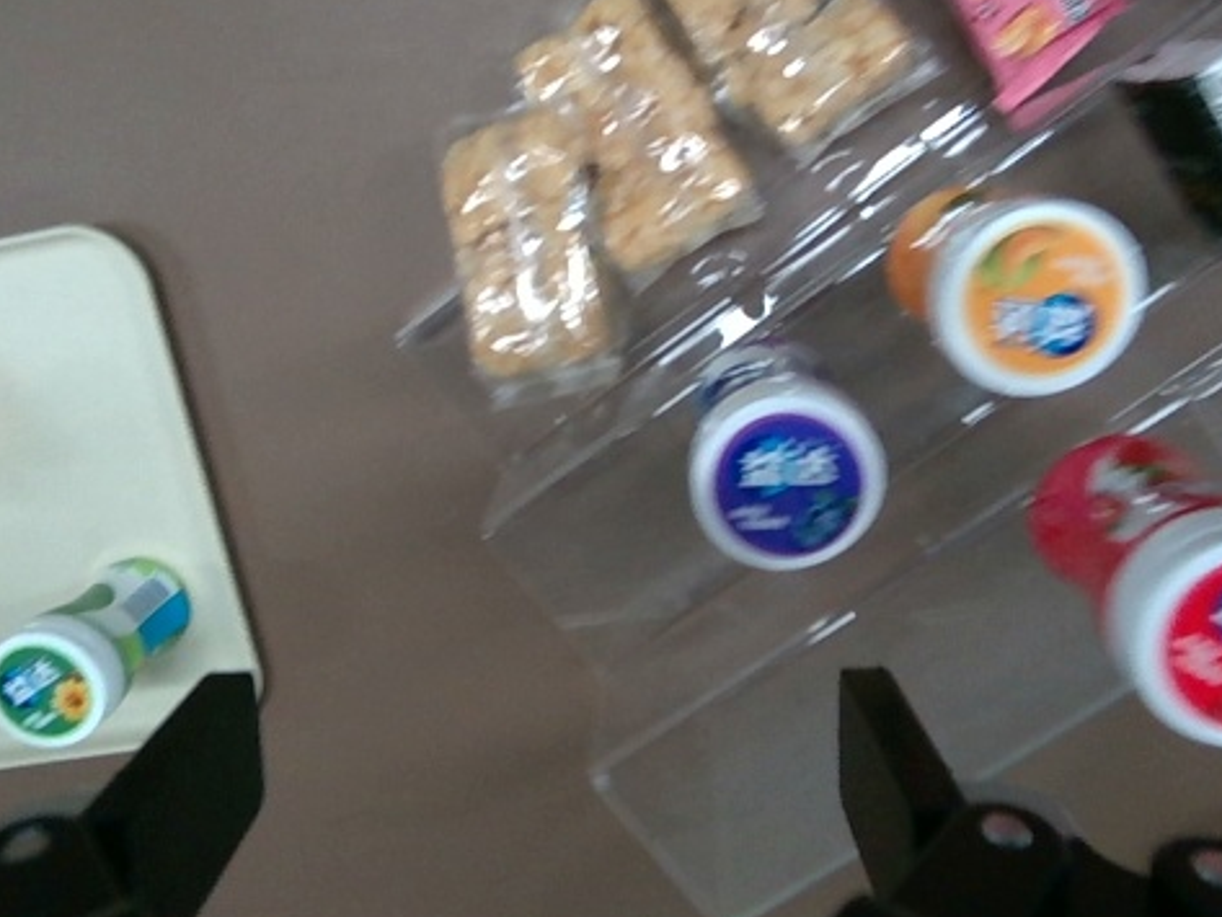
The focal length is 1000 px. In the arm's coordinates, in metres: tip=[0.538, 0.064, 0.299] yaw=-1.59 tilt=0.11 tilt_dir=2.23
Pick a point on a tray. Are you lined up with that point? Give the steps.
Tray: at (29, 388)
Where the gripper would land: (658, 324)
Gap right in the image ≈ -0.307 m
Gap up in the image ≈ -0.030 m
Image right, in the arm's axes = (cos(yaw), sin(yaw)) = (cos(-1.59), sin(-1.59)) = (-0.019, -1.000)
Image up, in the arm's axes = (-sin(yaw), cos(yaw)) = (1.000, -0.019)
Move = gap right × image right + gap up × image up = -0.307 × (-0.019, -1.000) + (-0.030) × (1.000, -0.019) = (-0.024, 0.308) m
Goal = tip + move = (0.538, 0.064) + (-0.024, 0.308) = (0.514, 0.372) m
Length of the move = √((-0.024)² + 0.308²) = 0.309 m
Lined up (within 0.02 m)? 0.309 ≥ 0.02, so no
